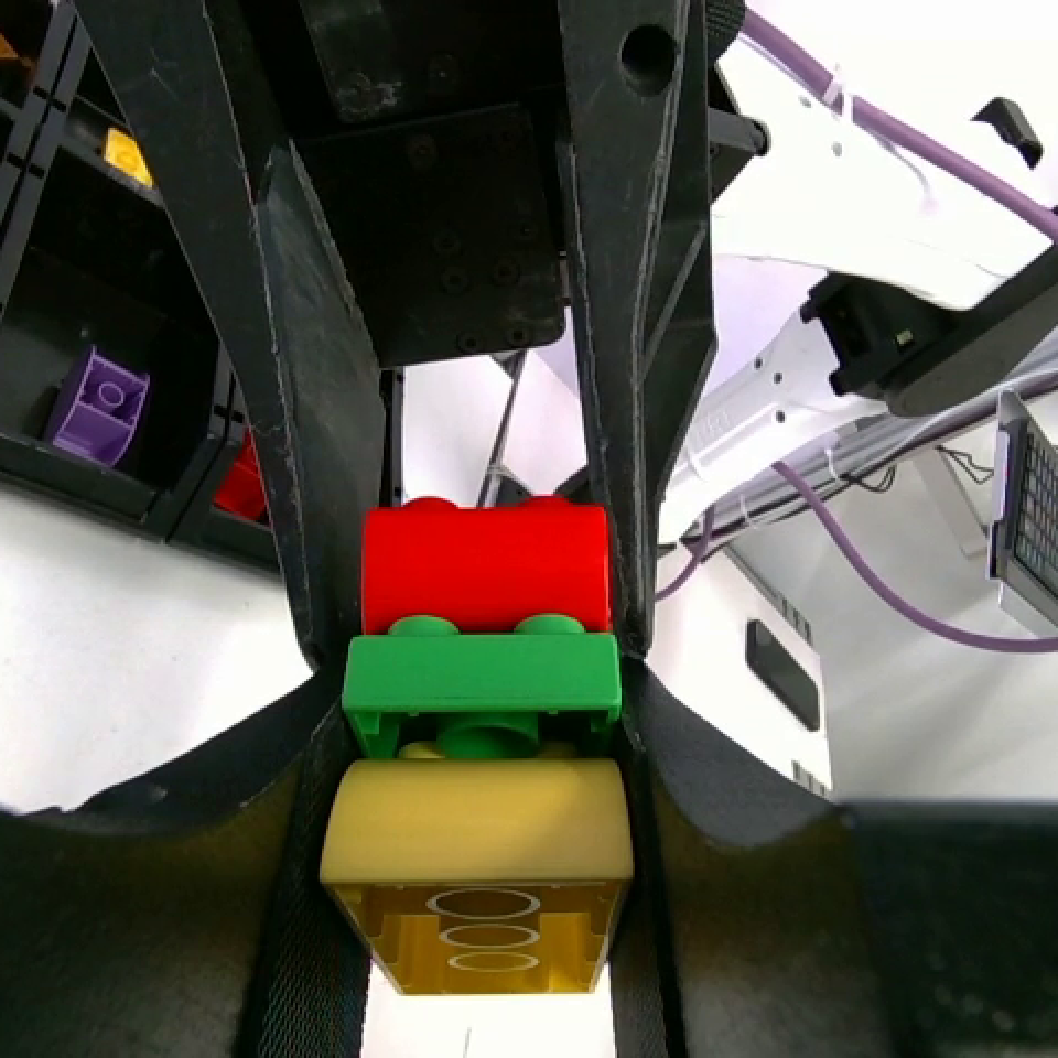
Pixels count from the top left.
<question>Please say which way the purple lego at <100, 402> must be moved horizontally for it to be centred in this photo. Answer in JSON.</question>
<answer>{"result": "right"}</answer>
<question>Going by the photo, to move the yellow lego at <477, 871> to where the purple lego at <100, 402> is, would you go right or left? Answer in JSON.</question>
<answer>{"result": "left"}</answer>
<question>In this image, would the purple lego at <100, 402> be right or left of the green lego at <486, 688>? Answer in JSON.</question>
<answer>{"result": "left"}</answer>
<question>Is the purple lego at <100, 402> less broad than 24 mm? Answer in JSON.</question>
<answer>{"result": false}</answer>
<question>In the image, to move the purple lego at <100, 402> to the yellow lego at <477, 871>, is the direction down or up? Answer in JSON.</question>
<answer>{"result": "down"}</answer>
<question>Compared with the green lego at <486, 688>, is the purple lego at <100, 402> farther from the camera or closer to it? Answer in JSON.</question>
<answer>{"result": "farther"}</answer>
